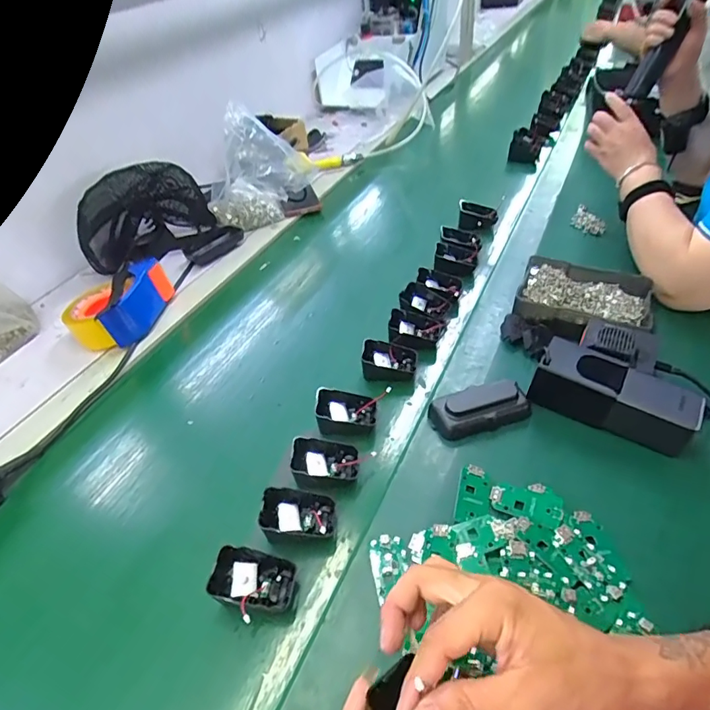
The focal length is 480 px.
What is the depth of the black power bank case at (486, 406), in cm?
52.4
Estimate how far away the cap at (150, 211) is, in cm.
84.5
